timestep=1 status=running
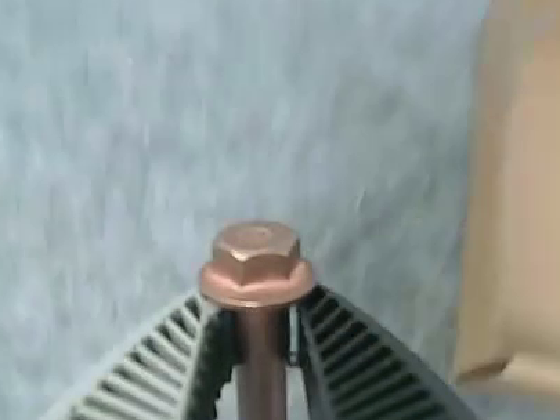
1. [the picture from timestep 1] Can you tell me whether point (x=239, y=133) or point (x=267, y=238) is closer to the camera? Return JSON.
{"estimate": "point (x=267, y=238)"}
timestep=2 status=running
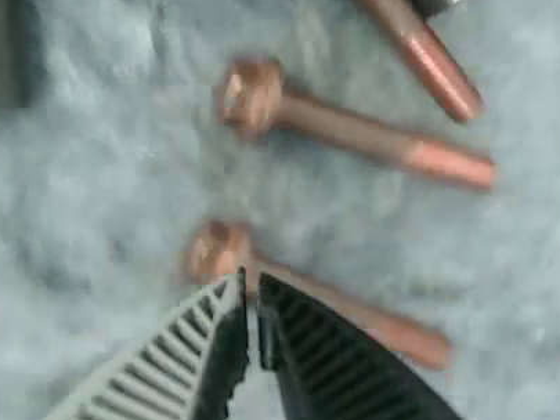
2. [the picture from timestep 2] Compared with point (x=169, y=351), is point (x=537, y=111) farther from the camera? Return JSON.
{"estimate": true}
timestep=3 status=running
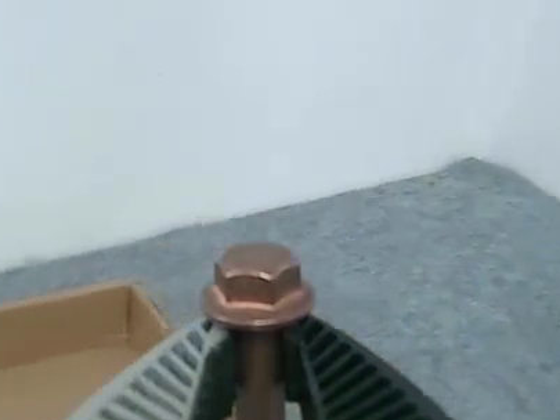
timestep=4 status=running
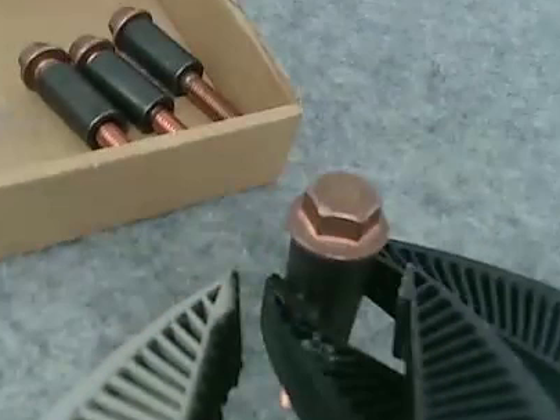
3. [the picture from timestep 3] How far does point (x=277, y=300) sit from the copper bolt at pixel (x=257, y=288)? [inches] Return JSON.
{"estimate_in": 0.2}
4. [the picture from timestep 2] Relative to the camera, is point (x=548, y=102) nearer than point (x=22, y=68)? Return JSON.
{"estimate": false}
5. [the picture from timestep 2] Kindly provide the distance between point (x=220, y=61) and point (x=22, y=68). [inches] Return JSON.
{"estimate_in": 1.6}
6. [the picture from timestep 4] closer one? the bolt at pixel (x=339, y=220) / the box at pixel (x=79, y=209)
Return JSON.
{"estimate": "bolt"}
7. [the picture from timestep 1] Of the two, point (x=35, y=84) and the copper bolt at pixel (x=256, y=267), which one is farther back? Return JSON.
{"estimate": "point (x=35, y=84)"}
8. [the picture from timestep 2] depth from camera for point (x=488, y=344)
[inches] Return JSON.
{"estimate_in": 6.4}
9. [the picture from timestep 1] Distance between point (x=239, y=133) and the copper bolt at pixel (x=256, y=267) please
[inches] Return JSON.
{"estimate_in": 4.9}
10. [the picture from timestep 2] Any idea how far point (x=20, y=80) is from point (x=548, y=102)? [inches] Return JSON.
{"estimate_in": 4.9}
